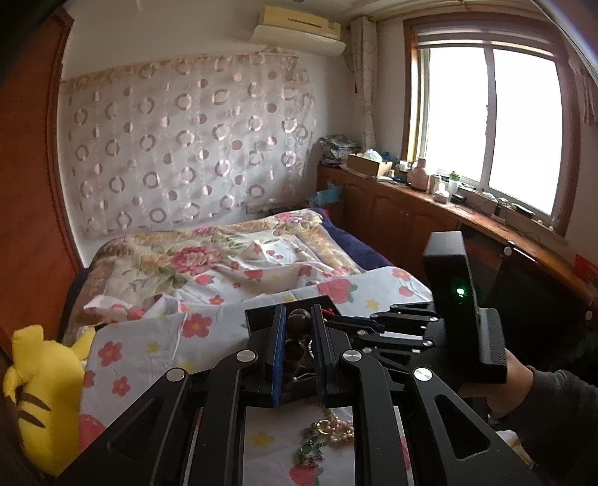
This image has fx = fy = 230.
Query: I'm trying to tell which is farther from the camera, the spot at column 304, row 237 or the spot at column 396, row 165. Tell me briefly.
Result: The more distant is the spot at column 396, row 165.
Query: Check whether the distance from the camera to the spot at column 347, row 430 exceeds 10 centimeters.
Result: Yes
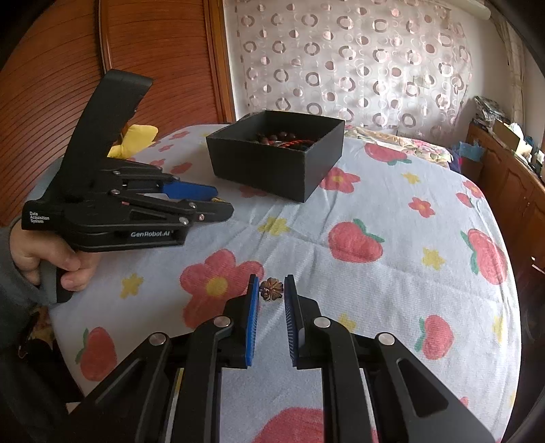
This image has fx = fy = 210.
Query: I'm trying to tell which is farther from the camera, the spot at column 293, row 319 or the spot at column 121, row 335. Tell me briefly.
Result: The more distant is the spot at column 121, row 335.
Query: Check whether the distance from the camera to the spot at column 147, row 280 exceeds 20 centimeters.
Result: No
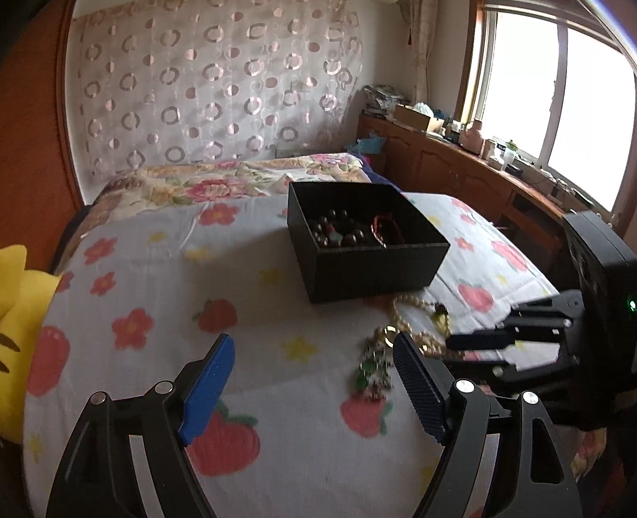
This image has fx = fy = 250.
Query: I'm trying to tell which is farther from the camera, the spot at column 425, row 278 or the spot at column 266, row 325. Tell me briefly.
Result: The more distant is the spot at column 425, row 278.
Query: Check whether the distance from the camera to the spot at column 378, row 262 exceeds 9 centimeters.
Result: Yes
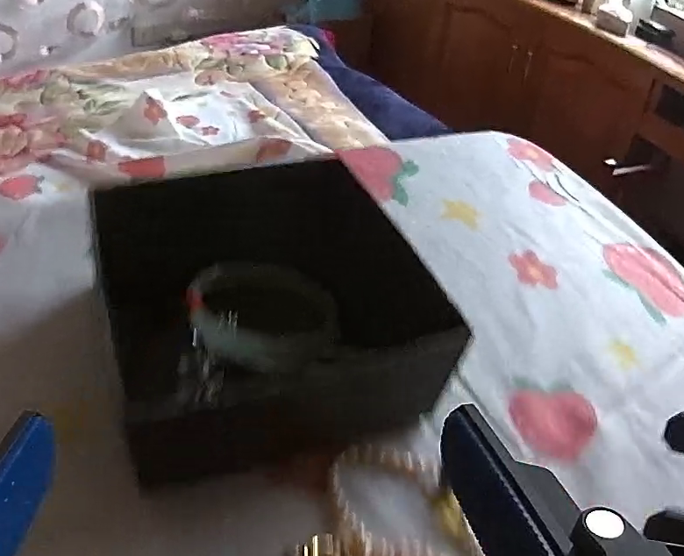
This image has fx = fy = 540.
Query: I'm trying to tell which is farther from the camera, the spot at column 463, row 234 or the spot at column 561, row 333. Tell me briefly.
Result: The more distant is the spot at column 463, row 234.
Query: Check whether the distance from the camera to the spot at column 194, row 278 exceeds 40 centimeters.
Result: No
